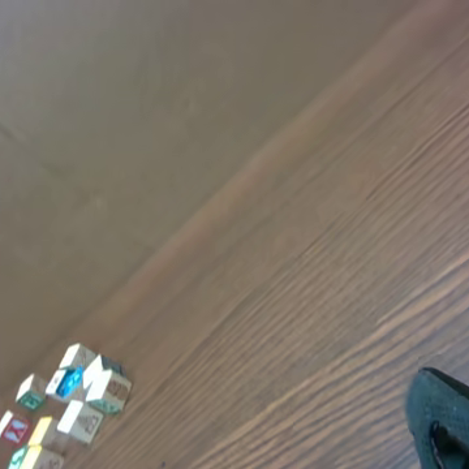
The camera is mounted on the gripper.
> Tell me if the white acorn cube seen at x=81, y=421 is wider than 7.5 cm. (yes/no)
No.
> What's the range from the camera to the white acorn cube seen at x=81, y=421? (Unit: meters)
0.428 m.
